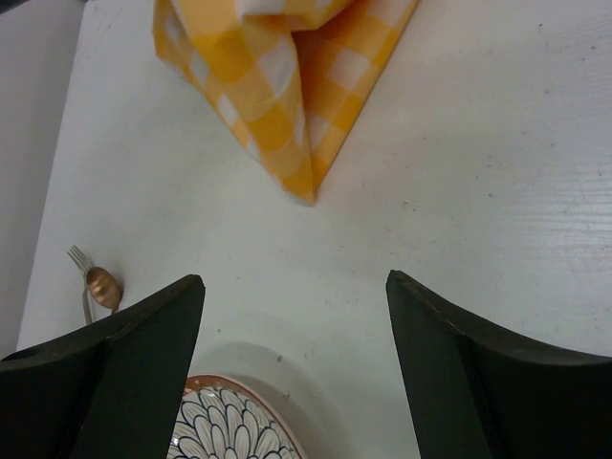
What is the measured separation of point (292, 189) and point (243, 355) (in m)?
0.13

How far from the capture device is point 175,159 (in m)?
0.40

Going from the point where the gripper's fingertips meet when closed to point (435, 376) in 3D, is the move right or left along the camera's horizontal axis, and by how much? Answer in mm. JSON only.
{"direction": "right", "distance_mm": 37}

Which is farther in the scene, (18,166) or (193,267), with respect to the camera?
(18,166)

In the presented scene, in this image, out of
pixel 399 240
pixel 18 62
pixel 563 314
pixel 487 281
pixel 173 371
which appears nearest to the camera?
pixel 173 371

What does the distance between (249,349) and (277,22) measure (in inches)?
8.80

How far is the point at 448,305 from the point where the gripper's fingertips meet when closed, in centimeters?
6.3

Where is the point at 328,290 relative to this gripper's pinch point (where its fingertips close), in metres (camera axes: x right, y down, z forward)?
(0.019, 0.020, 0.111)

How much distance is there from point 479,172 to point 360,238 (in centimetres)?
8.2

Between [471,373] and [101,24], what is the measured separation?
2.379 ft

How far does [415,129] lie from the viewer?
0.24 m

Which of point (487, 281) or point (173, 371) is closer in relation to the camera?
point (173, 371)

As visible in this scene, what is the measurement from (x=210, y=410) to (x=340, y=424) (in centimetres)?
11.7

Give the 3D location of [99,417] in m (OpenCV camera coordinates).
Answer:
(-0.042, 0.037, 0.076)

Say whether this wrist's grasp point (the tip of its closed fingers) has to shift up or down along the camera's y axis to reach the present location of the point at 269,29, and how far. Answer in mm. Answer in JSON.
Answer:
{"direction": "up", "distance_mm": 126}

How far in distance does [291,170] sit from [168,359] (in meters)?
0.17

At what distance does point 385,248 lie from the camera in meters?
0.24

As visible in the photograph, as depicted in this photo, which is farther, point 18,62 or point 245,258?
point 18,62

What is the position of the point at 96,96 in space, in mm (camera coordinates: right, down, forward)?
(-316, -203, 558)

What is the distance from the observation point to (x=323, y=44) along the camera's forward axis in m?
0.27

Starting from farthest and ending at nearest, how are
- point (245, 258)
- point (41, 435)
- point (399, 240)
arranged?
point (245, 258) > point (399, 240) > point (41, 435)

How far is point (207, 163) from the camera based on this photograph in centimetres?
36.0

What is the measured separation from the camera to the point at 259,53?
0.653ft

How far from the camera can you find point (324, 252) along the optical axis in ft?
0.87

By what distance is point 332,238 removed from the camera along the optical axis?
0.26 m

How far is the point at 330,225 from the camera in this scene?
10.48 inches

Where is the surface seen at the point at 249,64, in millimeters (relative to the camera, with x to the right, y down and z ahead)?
(-31, -89, 200)
